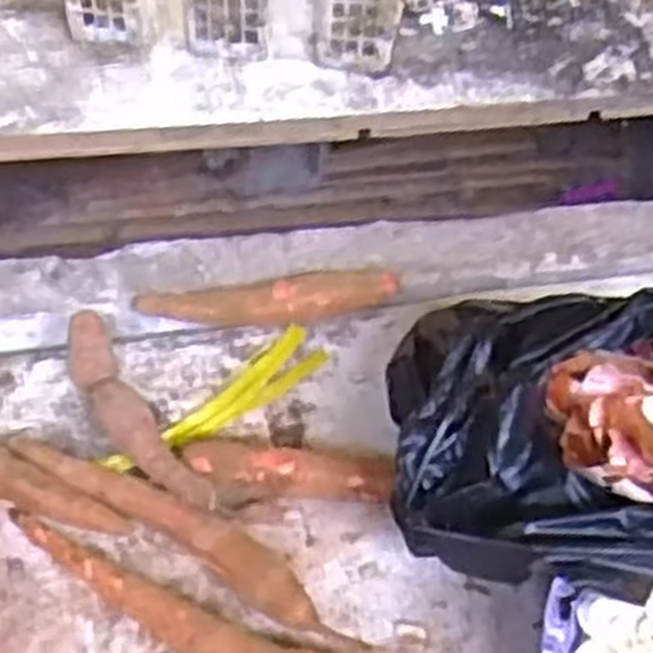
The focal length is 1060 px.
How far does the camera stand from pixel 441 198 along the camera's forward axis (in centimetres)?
188.9

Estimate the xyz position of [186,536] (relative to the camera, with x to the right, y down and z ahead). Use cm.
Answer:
(-8.7, 13.0, 64.9)

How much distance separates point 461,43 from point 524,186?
0.891m

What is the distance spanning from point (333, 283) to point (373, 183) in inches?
41.72

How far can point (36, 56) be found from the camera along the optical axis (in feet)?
3.252

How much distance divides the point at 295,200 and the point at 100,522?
3.896ft

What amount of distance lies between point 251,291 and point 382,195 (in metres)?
1.092

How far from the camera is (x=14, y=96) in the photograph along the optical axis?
943 millimetres

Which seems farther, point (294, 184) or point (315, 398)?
point (294, 184)

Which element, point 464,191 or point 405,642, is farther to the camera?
point 464,191

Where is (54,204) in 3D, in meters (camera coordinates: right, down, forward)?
(-0.441, -0.197, 1.701)

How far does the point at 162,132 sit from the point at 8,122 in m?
0.133

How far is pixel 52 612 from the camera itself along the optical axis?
63.6cm

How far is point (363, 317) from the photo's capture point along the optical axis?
32.13 inches

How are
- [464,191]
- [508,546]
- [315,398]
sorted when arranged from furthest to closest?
[464,191]
[315,398]
[508,546]

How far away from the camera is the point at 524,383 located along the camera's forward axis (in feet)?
1.966

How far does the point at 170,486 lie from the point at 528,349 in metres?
0.239

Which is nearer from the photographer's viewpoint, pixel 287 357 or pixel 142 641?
pixel 142 641

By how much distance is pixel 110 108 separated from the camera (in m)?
0.929

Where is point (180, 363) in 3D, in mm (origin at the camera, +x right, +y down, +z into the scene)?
(-108, 28, 782)

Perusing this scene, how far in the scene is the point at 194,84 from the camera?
968 millimetres

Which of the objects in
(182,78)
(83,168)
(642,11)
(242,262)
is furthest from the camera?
(83,168)

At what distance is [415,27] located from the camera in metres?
1.057
